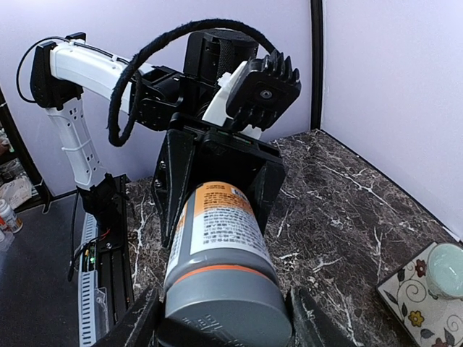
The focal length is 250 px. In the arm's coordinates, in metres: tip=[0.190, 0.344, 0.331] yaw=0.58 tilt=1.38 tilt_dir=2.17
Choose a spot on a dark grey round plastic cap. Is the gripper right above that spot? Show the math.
Dark grey round plastic cap: pixel (235, 306)
Where the gripper would land: (225, 299)
Gap right in the picture ≈ 0.005 m
Gap up in the picture ≈ -0.013 m
Picture right, in the arm's axes = (cos(yaw), sin(yaw)) = (cos(0.58), sin(0.58)) = (0.836, 0.548)
Picture up, in the arm's axes = (-sin(yaw), cos(yaw)) = (-0.548, 0.836)
Move = gap right · picture right + gap up · picture up = 0.005 · (0.836, 0.548) + (-0.013) · (-0.548, 0.836) = (0.011, -0.008) m
Goal = tip + move = (0.190, 0.344) + (0.011, -0.008) = (0.201, 0.336) m
Distance to move = √(0.011² + (-0.008)²) = 0.014 m
Lined up (within 0.02 m)? 0.014 < 0.02, so yes
